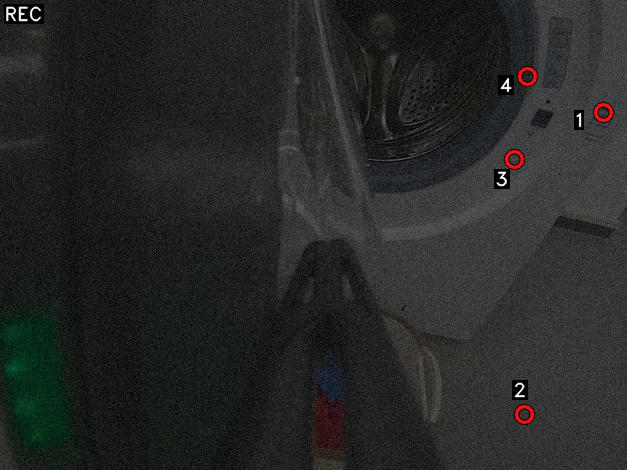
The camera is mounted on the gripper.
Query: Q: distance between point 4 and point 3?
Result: 4.6 in
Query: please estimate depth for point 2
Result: 26.8 in
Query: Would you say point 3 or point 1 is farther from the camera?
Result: point 3
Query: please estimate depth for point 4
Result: 17.6 in
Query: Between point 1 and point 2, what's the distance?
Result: 21.4 in
